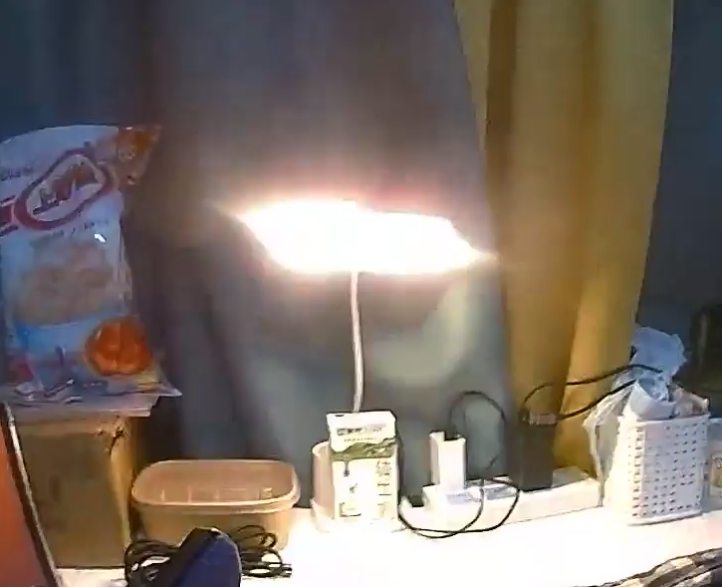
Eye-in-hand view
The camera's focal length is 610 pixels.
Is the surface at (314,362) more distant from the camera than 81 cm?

Nope

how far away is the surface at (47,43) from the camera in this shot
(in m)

0.609 m, roughly.

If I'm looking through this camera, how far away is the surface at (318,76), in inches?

Roughly 22.8 in.

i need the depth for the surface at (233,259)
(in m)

Approximately 0.605 m.

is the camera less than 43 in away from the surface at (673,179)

Yep

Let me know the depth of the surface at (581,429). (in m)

Close to 0.621 m.

